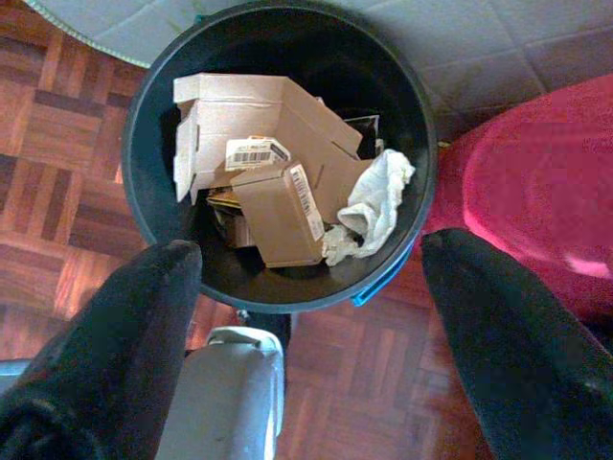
The distance between the lens and the black bin at pixel (279, 158) is 458 millimeters.
Between the spot at (36, 259) and the spot at (303, 60), the greater distance from the camera belongs to the spot at (36, 259).
From the viewpoint of this photo, the spot at (520, 186) is 268 millimeters away.
Comparing the spot at (379, 46) with the spot at (338, 427), the nearer to the camera is the spot at (379, 46).
